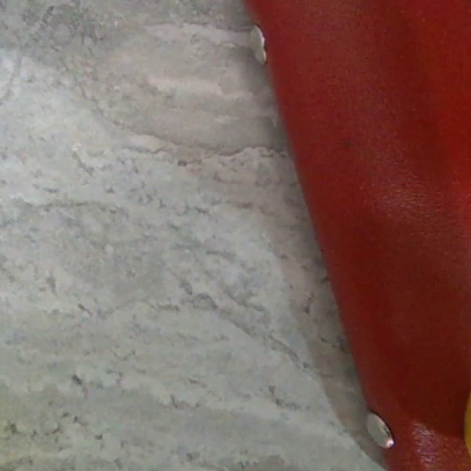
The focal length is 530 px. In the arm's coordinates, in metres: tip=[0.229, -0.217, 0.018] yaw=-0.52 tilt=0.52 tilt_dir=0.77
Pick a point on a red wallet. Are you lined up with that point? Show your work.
Red wallet: at (431, 16)
Going straight down, the gripper lands at: (209, 396)
Offset right in the image ~ 0.033 m
Offset up in the image ~ 0.065 m
Image right, in the arm's axes = (cos(yaw), sin(yaw)) = (cos(-0.52), sin(-0.52)) = (0.868, -0.497)
Image up, in the arm's axes = (-sin(yaw), cos(yaw)) = (0.497, 0.868)
Move = offset right * image right + offset up * image up = 0.033 * (0.868, -0.497) + 0.065 * (0.497, 0.868) = (0.061, 0.040) m
Goal = tip + move = (0.229, -0.217) + (0.061, 0.040) = (0.290, -0.177) m
Distance to move = sqrt(0.061**2 + 0.040**2) = 0.073 m
Lined up (within 0.02 m)? 0.073 >= 0.02, so no
